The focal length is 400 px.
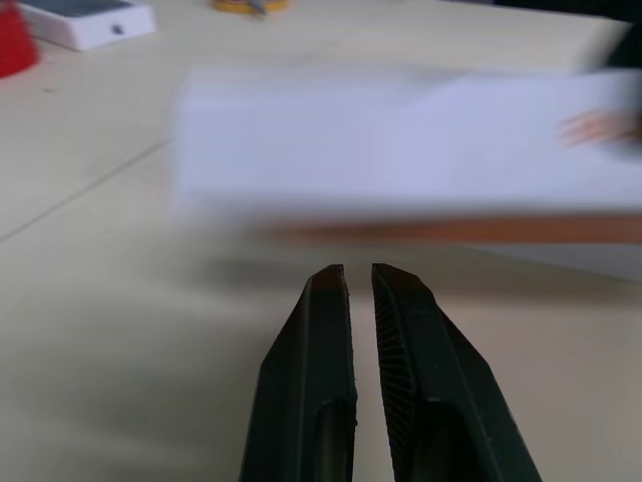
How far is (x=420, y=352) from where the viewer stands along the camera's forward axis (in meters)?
0.064

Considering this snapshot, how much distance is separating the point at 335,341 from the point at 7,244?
189 millimetres

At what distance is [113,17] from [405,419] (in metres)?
0.469

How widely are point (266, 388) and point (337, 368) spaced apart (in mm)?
11

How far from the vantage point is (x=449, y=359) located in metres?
0.063

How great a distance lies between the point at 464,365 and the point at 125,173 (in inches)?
8.66

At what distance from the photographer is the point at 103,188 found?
0.707 feet

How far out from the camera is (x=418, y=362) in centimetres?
6.3

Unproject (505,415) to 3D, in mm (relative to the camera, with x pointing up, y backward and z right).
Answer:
(-26, -58, 27)

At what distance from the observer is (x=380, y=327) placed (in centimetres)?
8.3

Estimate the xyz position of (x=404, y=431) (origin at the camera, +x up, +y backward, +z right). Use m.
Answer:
(-0.031, -0.064, 0.014)

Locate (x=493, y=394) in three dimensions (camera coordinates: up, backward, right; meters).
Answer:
(-0.023, -0.060, 0.026)

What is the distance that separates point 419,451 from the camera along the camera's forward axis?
0.203ft

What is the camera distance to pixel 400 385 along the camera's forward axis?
66 mm

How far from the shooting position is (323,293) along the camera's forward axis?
7.7 centimetres

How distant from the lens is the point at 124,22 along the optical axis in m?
0.400
